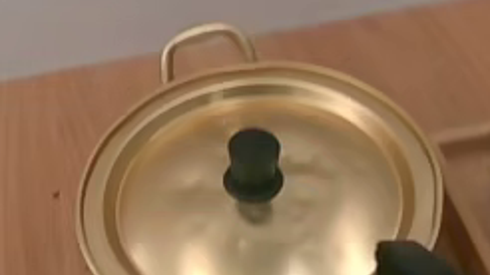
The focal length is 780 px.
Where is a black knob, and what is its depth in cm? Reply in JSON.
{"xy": [253, 166], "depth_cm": 33.8}
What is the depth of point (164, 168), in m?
0.374
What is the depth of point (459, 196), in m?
0.410
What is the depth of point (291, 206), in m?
0.346
